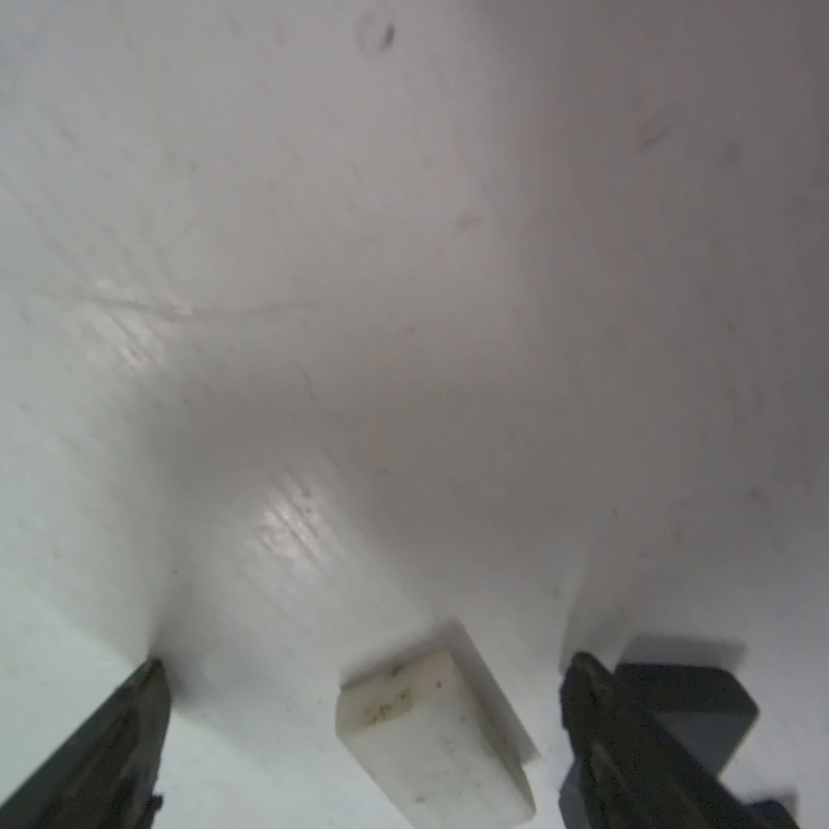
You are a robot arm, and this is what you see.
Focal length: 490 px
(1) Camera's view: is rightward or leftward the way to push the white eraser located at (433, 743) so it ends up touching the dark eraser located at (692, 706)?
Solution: rightward
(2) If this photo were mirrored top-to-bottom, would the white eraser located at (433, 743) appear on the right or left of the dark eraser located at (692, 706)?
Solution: left
